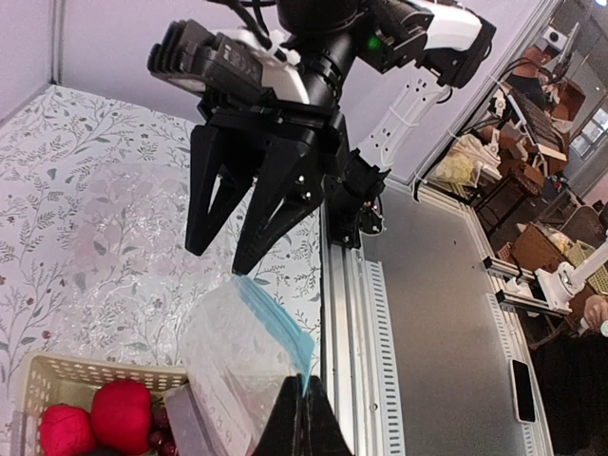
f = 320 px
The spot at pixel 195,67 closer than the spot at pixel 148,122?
yes

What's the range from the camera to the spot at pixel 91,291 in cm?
36.5

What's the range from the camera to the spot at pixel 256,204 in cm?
17.7

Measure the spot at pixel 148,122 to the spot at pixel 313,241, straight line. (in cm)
43.8

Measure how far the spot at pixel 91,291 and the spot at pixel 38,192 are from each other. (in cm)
21.3

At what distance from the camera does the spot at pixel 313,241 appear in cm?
59.1

